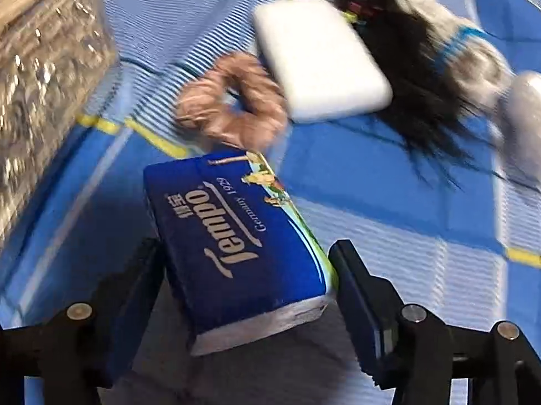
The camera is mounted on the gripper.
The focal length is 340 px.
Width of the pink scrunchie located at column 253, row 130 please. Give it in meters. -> 0.045
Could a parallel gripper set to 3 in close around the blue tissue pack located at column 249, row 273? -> Yes
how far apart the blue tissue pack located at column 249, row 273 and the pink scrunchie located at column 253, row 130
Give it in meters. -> 0.079
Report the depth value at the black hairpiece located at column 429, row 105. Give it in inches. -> 6.8
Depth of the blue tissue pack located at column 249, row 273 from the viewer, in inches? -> 3.8
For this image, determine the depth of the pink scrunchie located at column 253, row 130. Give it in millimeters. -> 161
